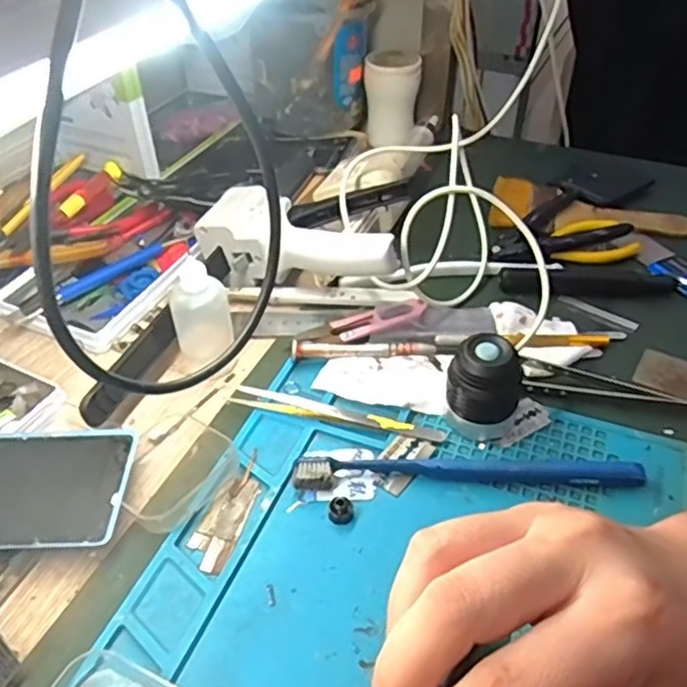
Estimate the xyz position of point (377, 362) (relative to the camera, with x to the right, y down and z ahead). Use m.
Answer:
(0.022, 0.013, 0.426)

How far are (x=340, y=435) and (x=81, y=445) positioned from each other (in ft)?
0.474

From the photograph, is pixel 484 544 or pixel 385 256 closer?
pixel 484 544

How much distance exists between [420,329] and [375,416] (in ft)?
0.299

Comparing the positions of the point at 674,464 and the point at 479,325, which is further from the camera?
the point at 479,325

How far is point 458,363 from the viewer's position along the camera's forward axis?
0.360 m

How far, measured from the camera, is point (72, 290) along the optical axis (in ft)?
1.596

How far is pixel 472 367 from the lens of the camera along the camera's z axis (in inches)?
13.90

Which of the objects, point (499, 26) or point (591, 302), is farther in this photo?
point (499, 26)

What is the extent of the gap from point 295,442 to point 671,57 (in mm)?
1278

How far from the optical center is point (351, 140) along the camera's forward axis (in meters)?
0.609

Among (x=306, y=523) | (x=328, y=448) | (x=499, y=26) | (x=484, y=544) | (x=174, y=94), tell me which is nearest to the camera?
(x=484, y=544)

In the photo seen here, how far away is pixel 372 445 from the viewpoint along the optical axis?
37.8 centimetres

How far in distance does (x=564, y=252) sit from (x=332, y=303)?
18.7cm

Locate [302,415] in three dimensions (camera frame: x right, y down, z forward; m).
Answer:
(-0.025, 0.043, 0.391)

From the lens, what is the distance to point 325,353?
42.2 cm

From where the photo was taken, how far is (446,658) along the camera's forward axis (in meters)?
0.187

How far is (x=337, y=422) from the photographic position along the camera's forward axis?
386 millimetres

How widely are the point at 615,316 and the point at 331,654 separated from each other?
0.303m

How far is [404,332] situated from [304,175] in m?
0.212

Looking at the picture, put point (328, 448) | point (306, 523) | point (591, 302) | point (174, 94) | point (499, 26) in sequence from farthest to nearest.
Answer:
1. point (499, 26)
2. point (174, 94)
3. point (591, 302)
4. point (328, 448)
5. point (306, 523)

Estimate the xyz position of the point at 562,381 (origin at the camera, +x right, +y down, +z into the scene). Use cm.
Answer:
(13.6, 2.4, 40.8)

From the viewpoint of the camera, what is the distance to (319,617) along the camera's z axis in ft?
1.003
